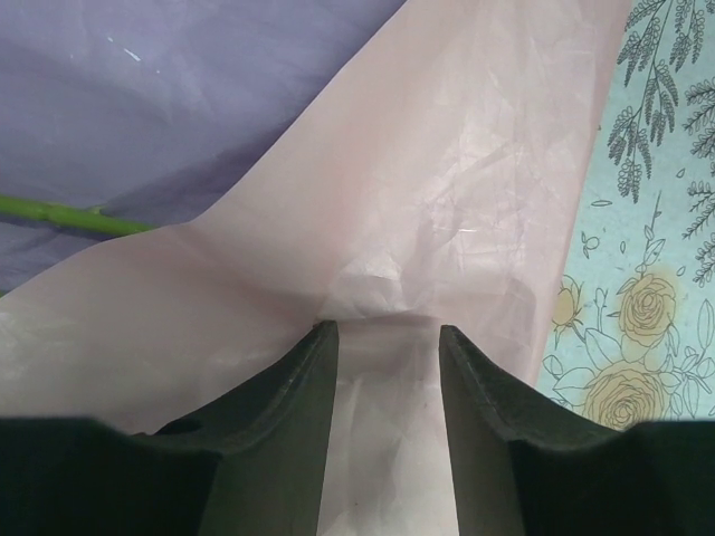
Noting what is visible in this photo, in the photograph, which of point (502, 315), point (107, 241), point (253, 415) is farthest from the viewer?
point (502, 315)

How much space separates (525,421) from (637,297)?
129 millimetres

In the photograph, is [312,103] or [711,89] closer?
[312,103]

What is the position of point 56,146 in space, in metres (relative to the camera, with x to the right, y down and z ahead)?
(-0.080, -0.032, 0.134)

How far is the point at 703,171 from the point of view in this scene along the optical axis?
17.3cm

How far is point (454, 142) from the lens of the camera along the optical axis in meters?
0.15

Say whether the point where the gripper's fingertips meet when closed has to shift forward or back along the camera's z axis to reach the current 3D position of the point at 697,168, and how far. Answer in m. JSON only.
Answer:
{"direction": "forward", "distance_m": 0.023}

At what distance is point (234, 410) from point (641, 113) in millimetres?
168

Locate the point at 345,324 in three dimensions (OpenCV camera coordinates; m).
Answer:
(-0.003, 0.018, 0.154)

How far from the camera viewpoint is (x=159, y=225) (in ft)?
0.46

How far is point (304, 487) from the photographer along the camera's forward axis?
0.310 ft

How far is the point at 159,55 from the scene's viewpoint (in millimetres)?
136

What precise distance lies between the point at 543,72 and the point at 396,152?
0.191 ft

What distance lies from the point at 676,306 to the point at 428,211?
11.2 centimetres

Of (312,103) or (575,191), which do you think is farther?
(575,191)

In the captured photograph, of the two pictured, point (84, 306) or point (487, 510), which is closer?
point (487, 510)

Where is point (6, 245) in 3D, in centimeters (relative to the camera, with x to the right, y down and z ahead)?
(-9.3, -0.6, 13.5)

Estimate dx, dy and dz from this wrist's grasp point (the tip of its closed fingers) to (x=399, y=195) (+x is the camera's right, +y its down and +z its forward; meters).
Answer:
(0.003, -0.042, 0.000)

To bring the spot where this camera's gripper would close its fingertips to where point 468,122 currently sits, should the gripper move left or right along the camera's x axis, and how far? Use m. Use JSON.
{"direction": "right", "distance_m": 0.025}

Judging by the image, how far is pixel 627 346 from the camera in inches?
6.97

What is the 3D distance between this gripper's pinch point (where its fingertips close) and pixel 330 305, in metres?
0.02

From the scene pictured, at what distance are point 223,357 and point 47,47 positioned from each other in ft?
0.31

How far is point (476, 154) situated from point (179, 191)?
91mm

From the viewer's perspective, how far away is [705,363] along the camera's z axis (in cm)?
18.5

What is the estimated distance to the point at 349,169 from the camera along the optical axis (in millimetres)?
144

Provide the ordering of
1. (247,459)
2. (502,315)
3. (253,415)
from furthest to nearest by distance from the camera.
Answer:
1. (502,315)
2. (253,415)
3. (247,459)

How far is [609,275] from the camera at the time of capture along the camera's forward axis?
0.562 feet
